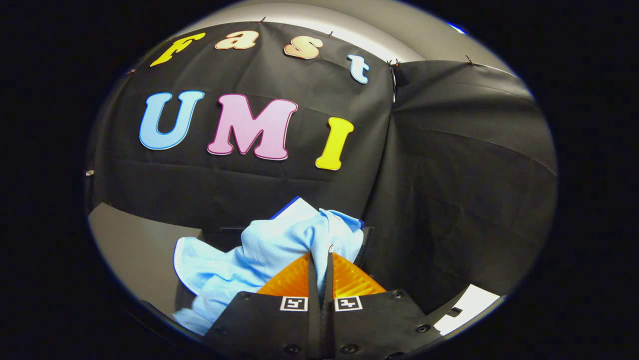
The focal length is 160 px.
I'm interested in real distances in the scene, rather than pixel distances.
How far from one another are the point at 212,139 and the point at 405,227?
103.9 cm

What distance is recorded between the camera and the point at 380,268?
0.839 m

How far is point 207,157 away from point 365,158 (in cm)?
79.8

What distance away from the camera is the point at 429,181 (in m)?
0.697

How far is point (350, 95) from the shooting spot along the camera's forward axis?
743 millimetres

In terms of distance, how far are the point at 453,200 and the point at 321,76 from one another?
36.79 inches

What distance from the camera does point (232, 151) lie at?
0.587 metres

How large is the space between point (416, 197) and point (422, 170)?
162 millimetres

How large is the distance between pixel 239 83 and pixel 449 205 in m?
1.134

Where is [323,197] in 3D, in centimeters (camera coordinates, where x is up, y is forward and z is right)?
(-6.7, 84.7, 0.4)

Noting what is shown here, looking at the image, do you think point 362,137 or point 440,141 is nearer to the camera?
point 440,141

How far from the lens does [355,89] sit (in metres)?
0.742

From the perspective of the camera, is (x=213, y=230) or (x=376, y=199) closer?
(x=213, y=230)

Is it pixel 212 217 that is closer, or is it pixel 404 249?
pixel 212 217

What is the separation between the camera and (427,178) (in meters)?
0.708

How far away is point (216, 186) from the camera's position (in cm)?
59.3

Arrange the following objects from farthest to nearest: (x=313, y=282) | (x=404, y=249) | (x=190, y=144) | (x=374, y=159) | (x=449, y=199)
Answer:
(x=374, y=159)
(x=404, y=249)
(x=449, y=199)
(x=190, y=144)
(x=313, y=282)

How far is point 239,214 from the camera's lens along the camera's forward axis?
2.198 feet

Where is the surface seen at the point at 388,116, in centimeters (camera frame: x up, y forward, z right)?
(50.5, 88.9, 41.5)

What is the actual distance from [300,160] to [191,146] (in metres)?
0.505

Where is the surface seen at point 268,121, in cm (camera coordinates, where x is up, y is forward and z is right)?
(31.7, 61.8, -23.0)

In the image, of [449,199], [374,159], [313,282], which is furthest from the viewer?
[374,159]

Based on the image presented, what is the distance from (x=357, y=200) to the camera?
954mm
